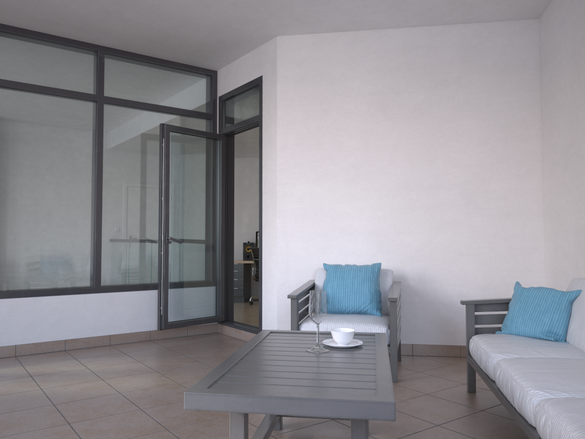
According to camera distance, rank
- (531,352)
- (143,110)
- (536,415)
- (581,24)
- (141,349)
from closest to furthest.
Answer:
1. (536,415)
2. (531,352)
3. (581,24)
4. (141,349)
5. (143,110)

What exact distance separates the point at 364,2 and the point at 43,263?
3.59 m

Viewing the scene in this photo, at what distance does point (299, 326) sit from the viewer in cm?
379

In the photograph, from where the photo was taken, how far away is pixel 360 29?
457cm

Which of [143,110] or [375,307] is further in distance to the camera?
[143,110]

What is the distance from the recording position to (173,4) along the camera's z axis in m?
4.08

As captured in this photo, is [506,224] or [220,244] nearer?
[506,224]

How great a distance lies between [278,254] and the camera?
4628 millimetres

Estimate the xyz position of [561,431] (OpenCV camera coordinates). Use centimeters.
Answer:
(89, 70, 167)

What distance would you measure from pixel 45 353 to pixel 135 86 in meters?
2.70

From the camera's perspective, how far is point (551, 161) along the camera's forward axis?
407 cm

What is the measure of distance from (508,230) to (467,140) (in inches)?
33.2

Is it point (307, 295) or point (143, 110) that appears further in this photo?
point (143, 110)

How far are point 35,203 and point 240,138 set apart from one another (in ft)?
12.5

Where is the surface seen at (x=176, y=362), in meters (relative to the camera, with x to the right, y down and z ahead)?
(-0.95, 1.17, 4.15)

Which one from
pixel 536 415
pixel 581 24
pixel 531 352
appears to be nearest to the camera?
pixel 536 415

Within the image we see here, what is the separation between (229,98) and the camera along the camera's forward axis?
5.47m

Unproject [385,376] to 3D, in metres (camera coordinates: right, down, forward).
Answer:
(0.36, 0.60, 1.93)

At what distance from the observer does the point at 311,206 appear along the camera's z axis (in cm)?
460

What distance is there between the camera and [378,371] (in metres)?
2.00

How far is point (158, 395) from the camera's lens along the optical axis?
326 centimetres

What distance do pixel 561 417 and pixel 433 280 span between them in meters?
2.70

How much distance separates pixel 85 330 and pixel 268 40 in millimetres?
3224
